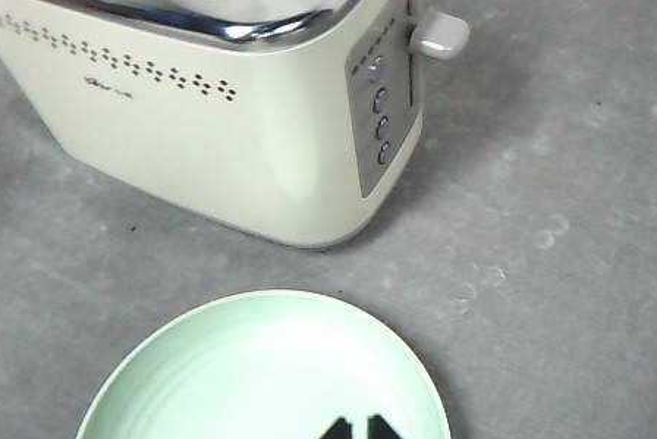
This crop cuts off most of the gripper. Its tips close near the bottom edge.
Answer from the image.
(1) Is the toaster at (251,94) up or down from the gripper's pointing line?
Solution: Up.
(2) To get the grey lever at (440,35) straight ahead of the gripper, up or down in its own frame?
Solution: Up.
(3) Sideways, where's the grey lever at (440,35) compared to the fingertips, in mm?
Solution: Right: 44 mm.
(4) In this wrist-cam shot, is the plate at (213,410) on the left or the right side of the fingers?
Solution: Left.
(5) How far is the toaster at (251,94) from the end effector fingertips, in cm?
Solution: 22.2 cm.
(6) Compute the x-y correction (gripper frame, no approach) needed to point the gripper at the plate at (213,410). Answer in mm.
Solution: Left: 83 mm; down: 138 mm.
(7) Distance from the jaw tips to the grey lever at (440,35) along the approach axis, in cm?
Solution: 27.0 cm.
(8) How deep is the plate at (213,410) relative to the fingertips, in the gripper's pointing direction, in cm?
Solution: 22.4 cm.
